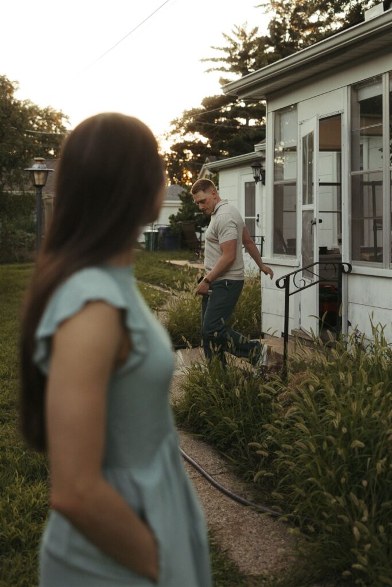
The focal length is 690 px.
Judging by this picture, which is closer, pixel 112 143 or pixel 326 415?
pixel 112 143

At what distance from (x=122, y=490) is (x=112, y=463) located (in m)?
0.05

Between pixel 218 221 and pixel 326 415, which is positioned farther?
pixel 218 221

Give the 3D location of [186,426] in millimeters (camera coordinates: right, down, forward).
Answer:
(-80, 1094, 5645)

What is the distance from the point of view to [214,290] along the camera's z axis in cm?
658

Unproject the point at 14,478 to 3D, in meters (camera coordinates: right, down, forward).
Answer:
(-1.18, 1.20, 4.46)

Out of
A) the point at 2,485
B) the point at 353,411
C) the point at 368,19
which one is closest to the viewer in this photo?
the point at 353,411

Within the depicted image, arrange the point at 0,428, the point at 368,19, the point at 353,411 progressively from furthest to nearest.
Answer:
the point at 368,19
the point at 0,428
the point at 353,411

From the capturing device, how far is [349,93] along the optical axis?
703 cm

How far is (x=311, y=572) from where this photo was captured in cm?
324

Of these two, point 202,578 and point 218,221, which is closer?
point 202,578

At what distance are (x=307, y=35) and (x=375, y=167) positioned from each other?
80.7 ft

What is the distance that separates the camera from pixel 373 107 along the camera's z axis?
6801mm

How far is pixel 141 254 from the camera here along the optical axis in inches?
1019

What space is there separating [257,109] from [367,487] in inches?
1301

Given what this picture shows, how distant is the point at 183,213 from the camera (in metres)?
28.3

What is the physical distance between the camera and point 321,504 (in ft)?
11.5

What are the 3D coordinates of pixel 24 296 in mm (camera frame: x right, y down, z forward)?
(-348, 6, 1401)

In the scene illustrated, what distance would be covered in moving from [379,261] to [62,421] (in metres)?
5.96

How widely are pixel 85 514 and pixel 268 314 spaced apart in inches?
300

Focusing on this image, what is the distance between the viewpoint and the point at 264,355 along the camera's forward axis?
605cm

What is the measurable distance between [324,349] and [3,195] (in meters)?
13.8

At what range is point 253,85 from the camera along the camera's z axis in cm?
831
